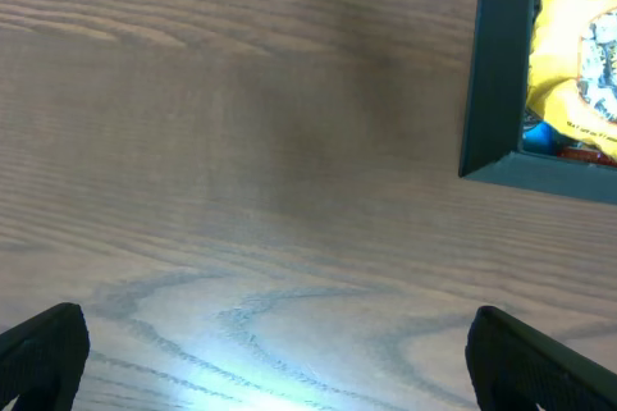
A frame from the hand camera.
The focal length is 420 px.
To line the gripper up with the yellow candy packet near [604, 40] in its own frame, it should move 21.1cm to the right and 3.8cm up.
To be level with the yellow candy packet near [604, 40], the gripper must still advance 20.4cm.
